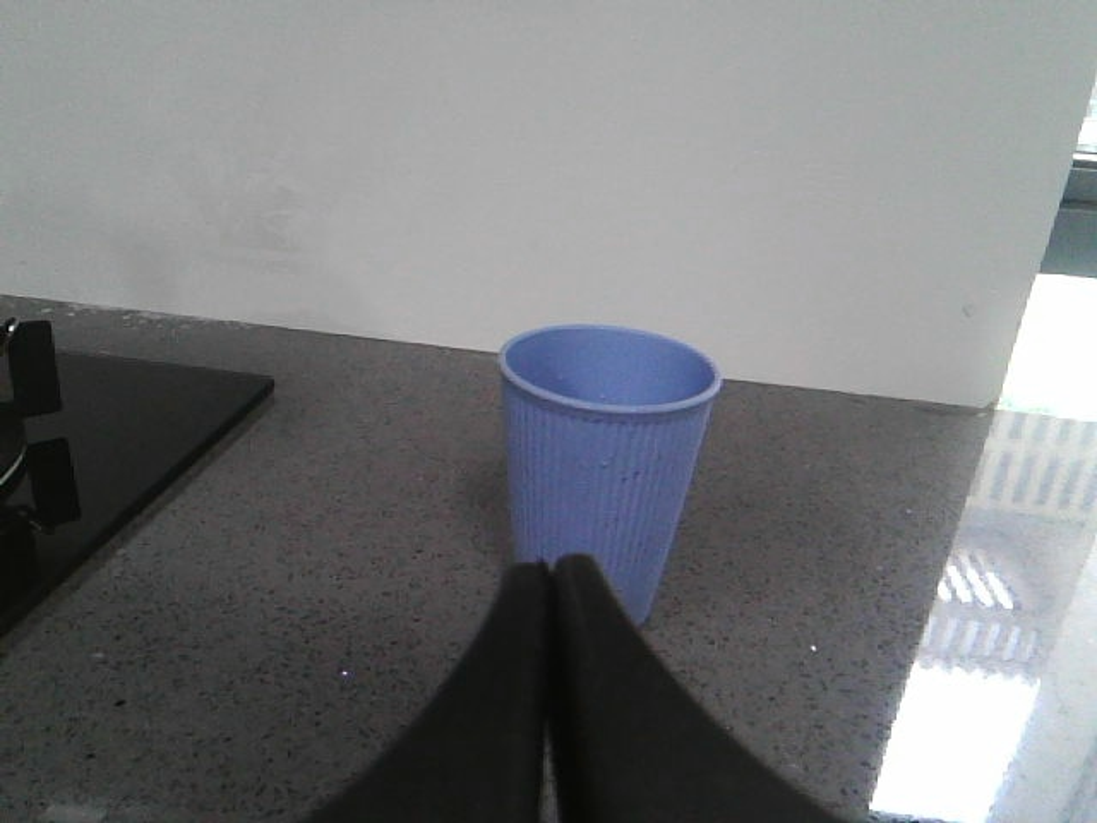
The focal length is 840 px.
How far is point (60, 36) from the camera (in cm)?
55.0
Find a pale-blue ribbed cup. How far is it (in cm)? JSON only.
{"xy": [609, 453], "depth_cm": 27.2}
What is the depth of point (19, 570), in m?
0.329
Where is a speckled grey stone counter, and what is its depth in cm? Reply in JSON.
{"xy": [311, 600], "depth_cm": 33.5}
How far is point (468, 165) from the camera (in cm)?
54.9
